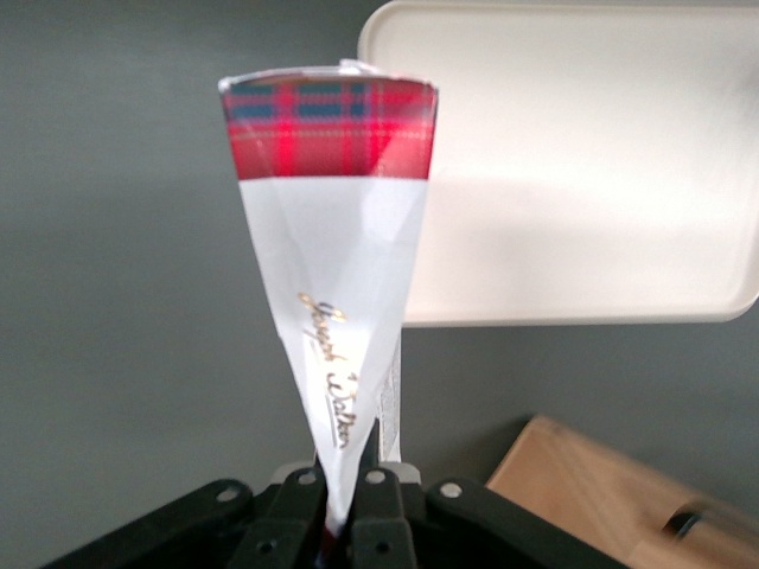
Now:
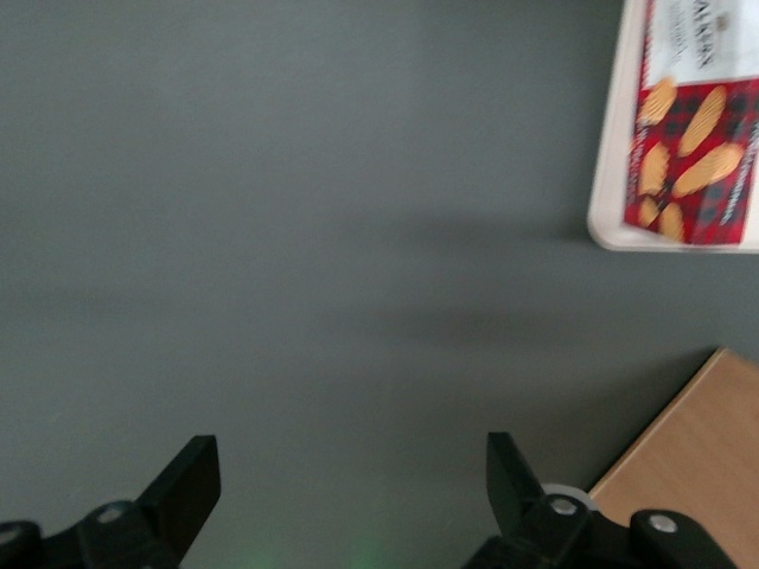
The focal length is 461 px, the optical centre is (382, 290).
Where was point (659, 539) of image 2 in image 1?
on the gripper
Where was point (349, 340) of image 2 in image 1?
[128, 430]
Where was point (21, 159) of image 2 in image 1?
out of view
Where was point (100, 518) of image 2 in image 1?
on the gripper
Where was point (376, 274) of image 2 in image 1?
[146, 360]
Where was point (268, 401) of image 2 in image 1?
[48, 499]
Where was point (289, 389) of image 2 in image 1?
[71, 484]
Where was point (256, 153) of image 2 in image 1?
out of view
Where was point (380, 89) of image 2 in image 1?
[117, 172]
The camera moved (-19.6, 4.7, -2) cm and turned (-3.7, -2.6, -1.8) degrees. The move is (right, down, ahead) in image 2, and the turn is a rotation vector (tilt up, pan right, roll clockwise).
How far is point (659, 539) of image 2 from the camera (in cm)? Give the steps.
Same point in image 1: it moves with the camera, so can't triangulate
Depth by eye ≈ 9.0 cm
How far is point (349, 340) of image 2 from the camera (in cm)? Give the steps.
Same point in image 1: (128, 430)
Lens distortion: small
With the camera's turn undone = (128, 430) rotated by (3.7, 2.6, 1.8) degrees = (155, 388)
Parallax in x = 155 - 349 = -194 px
Pixels from centre = 155 - 382 = -227 px
Depth = (focal length * move right - pixels from centre * move ahead) / parallax = (461 * (-19.6) - (-227) * (-2)) / (-194) = (-9035.6 - 454) / (-194) = -9489.6 / (-194) = 48.9 cm
